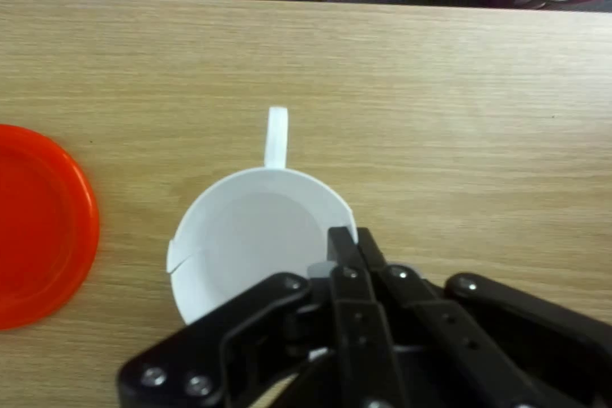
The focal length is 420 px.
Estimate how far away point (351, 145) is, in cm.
28.6
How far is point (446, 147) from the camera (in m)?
0.286
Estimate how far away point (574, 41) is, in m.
0.286
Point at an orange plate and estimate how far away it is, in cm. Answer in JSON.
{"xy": [0, 226], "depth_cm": 28.0}
